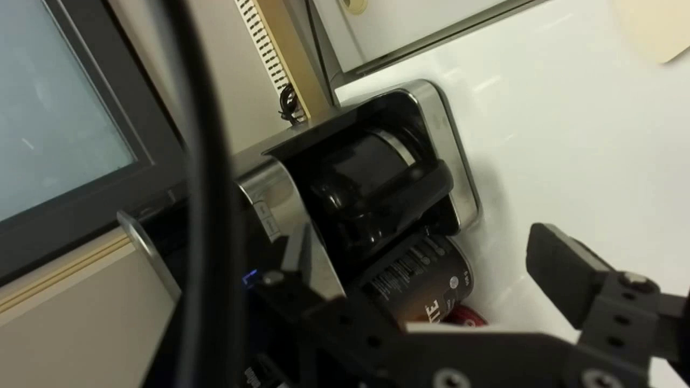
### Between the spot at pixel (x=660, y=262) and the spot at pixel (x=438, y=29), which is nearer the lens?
the spot at pixel (x=660, y=262)

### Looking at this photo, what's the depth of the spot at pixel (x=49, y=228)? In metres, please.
around 0.56 m

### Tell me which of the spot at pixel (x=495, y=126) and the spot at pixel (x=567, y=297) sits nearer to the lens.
the spot at pixel (x=567, y=297)

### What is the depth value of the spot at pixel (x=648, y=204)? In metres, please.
around 0.35 m

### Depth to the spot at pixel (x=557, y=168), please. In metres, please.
around 0.40 m

